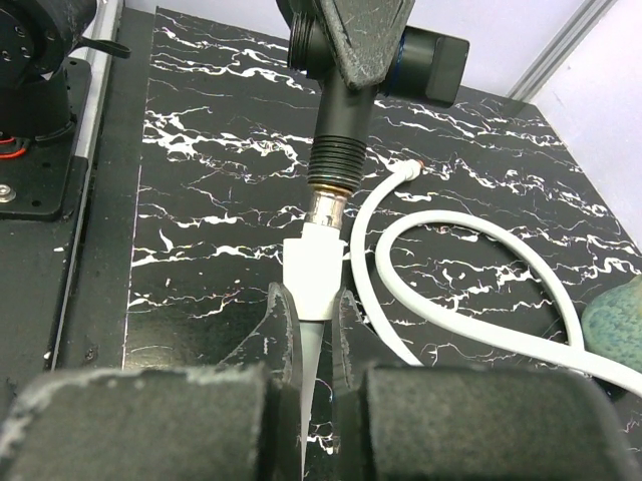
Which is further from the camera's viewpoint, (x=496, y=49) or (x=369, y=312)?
(x=496, y=49)

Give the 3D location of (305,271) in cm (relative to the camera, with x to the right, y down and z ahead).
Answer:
(-0.7, 0.9, 13.8)

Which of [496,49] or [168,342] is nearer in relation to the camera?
[168,342]

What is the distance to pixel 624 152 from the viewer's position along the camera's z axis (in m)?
0.628

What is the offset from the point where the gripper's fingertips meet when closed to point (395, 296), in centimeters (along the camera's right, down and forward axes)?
(6.0, 2.3, 17.2)

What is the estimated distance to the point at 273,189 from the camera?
1.310 feet

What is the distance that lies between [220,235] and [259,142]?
136mm

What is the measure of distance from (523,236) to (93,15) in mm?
508

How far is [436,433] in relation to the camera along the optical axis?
0.030 meters

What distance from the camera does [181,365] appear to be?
0.899 ft

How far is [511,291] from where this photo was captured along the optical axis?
1.449ft

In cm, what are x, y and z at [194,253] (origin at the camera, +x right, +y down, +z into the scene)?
(-10.9, 0.7, 32.7)

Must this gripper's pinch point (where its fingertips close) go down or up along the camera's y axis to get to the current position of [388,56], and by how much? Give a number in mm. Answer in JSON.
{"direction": "up", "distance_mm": 81}

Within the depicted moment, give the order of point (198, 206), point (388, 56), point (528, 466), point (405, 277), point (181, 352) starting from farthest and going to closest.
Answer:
point (405, 277) > point (198, 206) > point (181, 352) > point (388, 56) > point (528, 466)

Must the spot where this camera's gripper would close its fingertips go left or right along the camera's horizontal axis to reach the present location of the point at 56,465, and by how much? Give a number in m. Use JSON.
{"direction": "left", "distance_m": 0.019}

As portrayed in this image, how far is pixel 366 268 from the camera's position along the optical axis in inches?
15.14

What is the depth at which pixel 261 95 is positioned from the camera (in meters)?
0.480

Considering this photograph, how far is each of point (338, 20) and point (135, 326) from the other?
244mm

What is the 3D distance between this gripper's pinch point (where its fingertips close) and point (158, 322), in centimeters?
18.5

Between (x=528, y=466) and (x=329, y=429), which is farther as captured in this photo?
(x=329, y=429)

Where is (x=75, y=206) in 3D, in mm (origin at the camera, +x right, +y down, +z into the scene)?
(-199, -30, 311)

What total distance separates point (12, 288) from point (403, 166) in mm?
395

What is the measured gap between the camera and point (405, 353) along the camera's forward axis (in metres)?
0.330

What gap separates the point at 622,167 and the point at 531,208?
218 millimetres

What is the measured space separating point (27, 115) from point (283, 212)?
8.57 inches

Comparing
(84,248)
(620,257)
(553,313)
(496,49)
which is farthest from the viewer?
(496,49)

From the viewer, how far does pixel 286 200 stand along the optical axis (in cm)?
39.7
